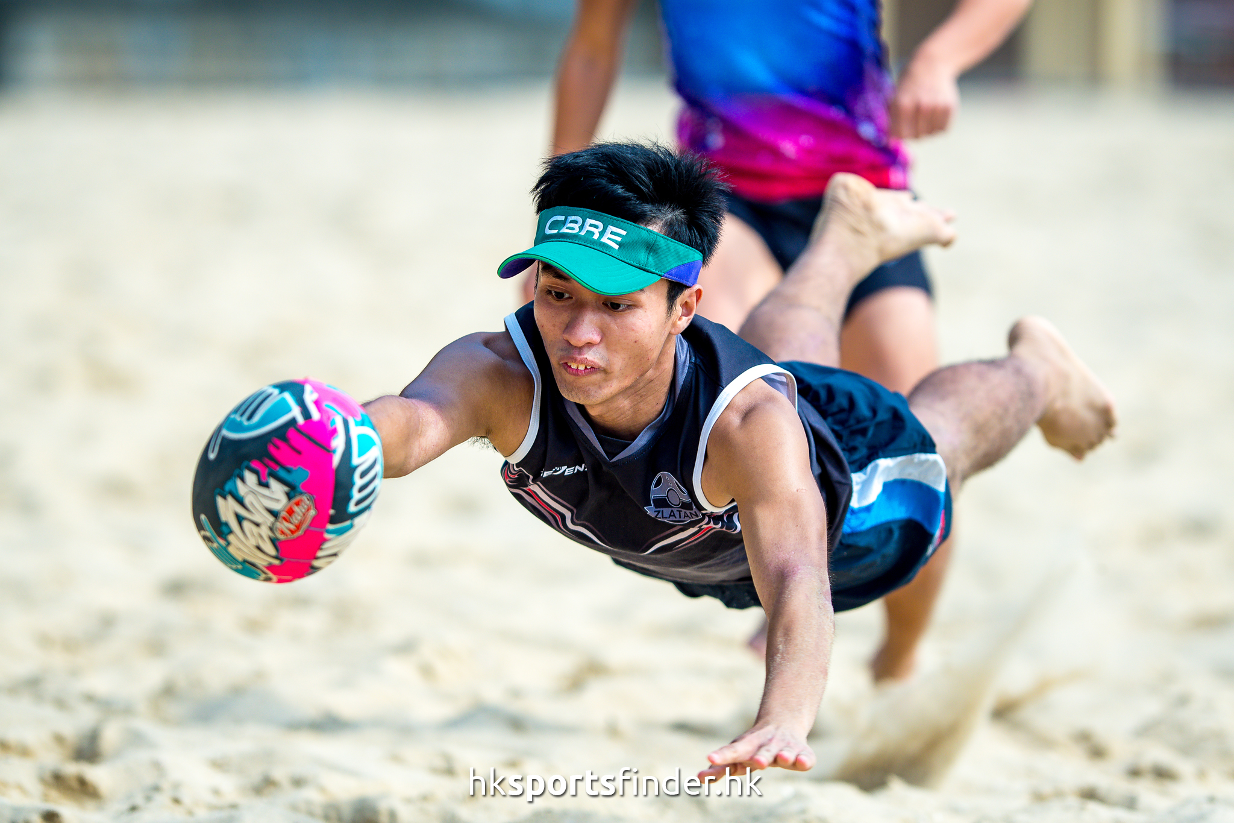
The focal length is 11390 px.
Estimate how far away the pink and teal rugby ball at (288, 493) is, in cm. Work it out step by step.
Edge pixels: (289, 379), (289, 582)
Actual span: about 17.7 cm
Apparent span = 582 - 379 = 203 px
Depth = focal length * actual span / apparent span = 11390 * 17.7 / 203 = 993.1 cm
